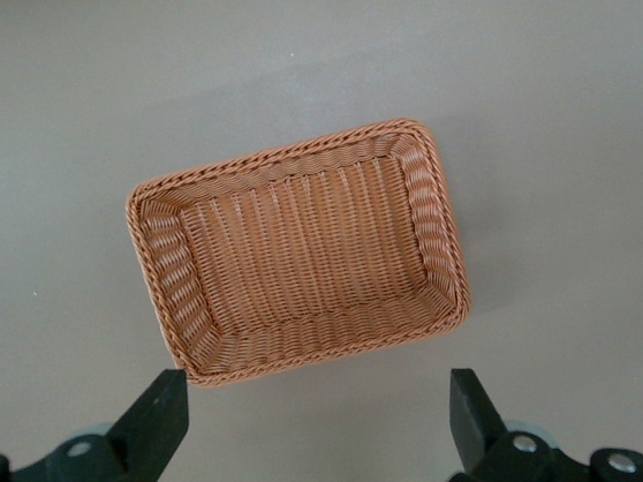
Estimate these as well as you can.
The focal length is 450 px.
Prompt: Is the closest approach of the TCP's axis to the brown basket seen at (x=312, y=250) within 2.3 centimeters?
Response: No.

Prompt: How far in front of the end effector tip, along its axis, is the brown basket, in cm?
Response: Along where the gripper points, the separation between its tips and the brown basket is 38.2 centimeters.

